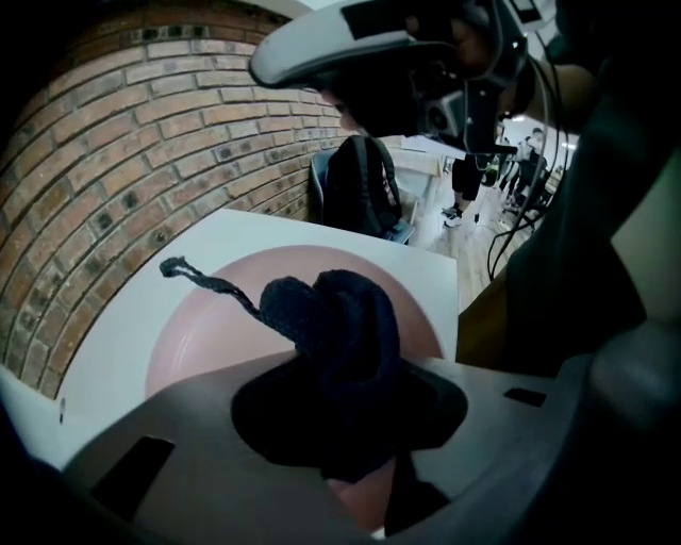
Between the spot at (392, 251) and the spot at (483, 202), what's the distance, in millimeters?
~3698 mm
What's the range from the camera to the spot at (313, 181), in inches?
~27.3 in
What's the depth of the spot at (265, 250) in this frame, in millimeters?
~188 mm
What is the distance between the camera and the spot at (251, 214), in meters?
~0.341 m
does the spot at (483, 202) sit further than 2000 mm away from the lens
yes
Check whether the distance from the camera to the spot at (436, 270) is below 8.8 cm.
no
